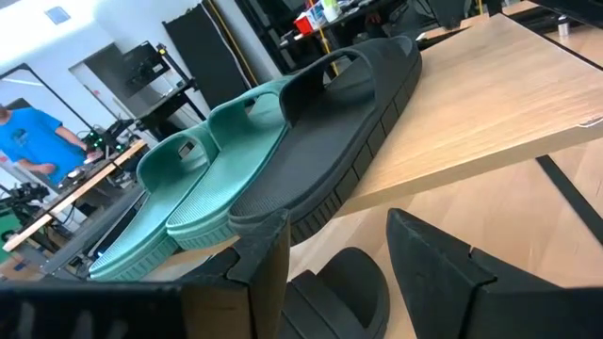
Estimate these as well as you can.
(1) In the camera image, with column numbers increasing leftward, does the teal slide near (248, 133) have a larger or smaller column number than the gripper?
Solution: larger
(2) Which of the teal slide near (248, 133) or the black slide near (342, 113) does not have the other one to its left, from the camera's view?
Solution: the teal slide
